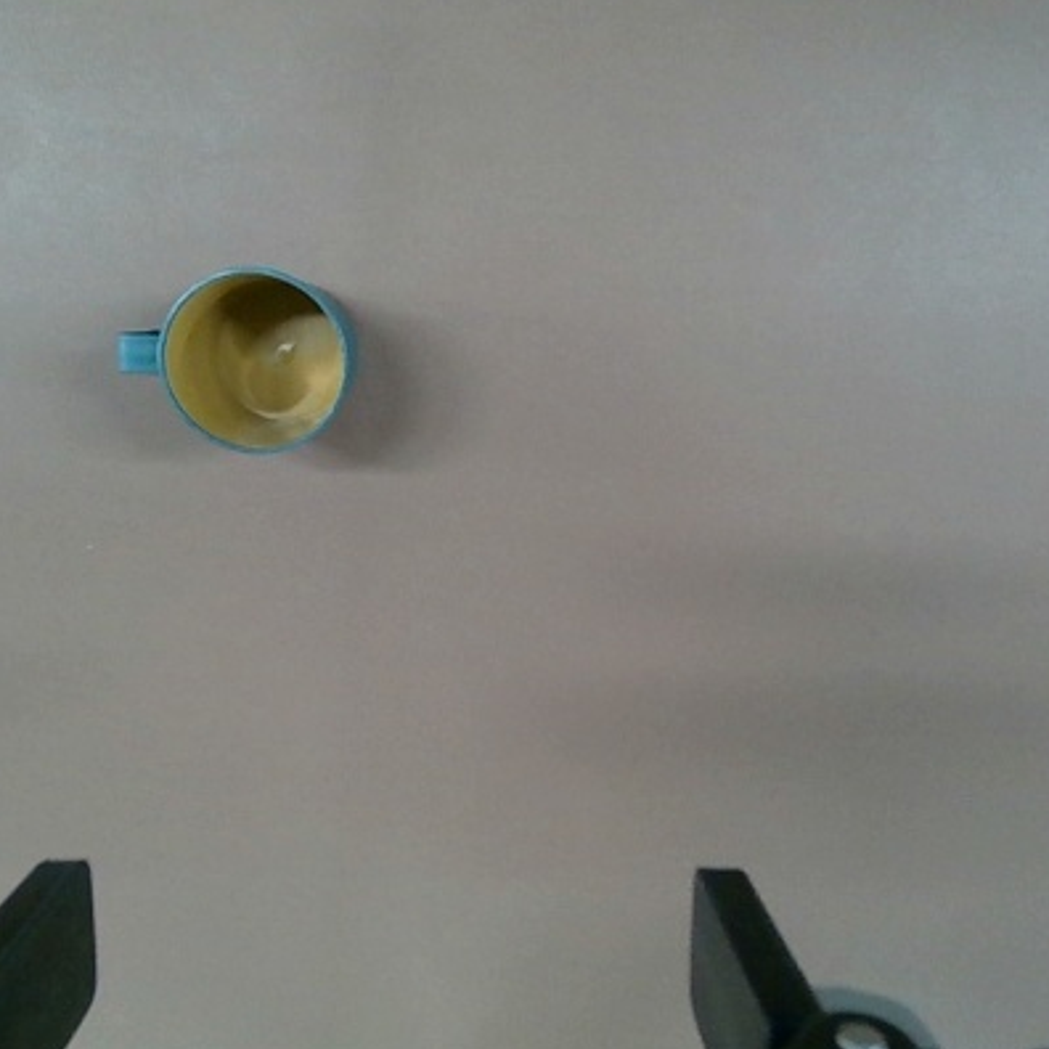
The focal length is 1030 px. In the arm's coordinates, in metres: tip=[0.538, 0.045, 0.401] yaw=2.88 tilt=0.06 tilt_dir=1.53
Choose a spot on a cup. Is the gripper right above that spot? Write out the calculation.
Cup: pixel (255, 348)
Going straight down, the gripper lands at: (433, 498)
Gap right in the image ≈ -0.094 m
Gap up in the image ≈ 0.083 m
Image right, in the arm's axes = (cos(yaw), sin(yaw)) = (cos(2.88), sin(2.88)) = (-0.966, 0.259)
Image up, in the arm's axes = (-sin(yaw), cos(yaw)) = (-0.259, -0.966)
Move = gap right × image right + gap up × image up = -0.094 × (-0.966, 0.259) + 0.083 × (-0.259, -0.966) = (0.069, -0.105) m
Target = tip + move = (0.538, 0.045) + (0.069, -0.105) = (0.607, -0.060) m
Length of the move = √(0.069² + (-0.105)²) = 0.126 m
Lined up (within 0.02 m)? 0.126 ≥ 0.02, so no
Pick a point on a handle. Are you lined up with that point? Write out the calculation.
Handle: pixel (136, 348)
Going straight down, the gripper lands at: (433, 498)
Gap right in the image ≈ -0.132 m
Gap up in the image ≈ 0.084 m
Image right, in the arm's axes = (cos(yaw), sin(yaw)) = (cos(2.88), sin(2.88)) = (-0.966, 0.259)
Image up, in the arm's axes = (-sin(yaw), cos(yaw)) = (-0.259, -0.966)
Move = gap right × image right + gap up × image up = -0.132 × (-0.966, 0.259) + 0.084 × (-0.259, -0.966) = (0.106, -0.115) m
Target = tip + move = (0.538, 0.045) + (0.106, -0.115) = (0.644, -0.070) m
Length of the move = √(0.106² + (-0.115)²) = 0.156 m
Lined up (within 0.02 m)? 0.156 ≥ 0.02, so no
